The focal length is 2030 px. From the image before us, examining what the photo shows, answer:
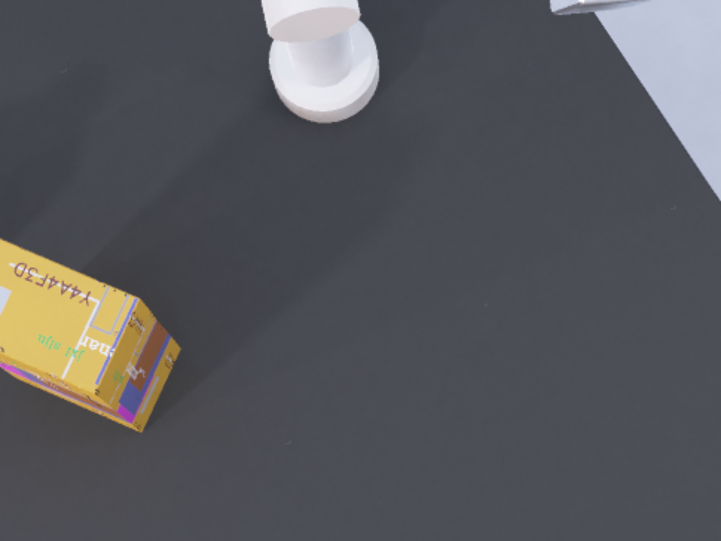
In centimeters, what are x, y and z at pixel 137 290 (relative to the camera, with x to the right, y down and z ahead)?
(-14.9, 1.3, 135.8)

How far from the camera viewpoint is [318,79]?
4.354ft

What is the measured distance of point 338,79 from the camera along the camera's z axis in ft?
4.387

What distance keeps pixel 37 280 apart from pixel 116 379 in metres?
0.076

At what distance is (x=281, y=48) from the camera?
1.352 metres

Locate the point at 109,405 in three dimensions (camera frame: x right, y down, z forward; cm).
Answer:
(-15.0, 8.0, 121.8)

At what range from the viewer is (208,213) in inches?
53.82

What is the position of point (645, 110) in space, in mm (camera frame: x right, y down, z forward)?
(193, -108, 1365)

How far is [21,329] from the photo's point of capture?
1183mm

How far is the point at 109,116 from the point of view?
1.385 m

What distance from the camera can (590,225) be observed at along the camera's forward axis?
1.351 metres

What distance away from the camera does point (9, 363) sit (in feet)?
4.052

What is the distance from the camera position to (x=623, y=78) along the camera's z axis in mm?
1371

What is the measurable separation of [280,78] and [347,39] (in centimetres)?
7.5
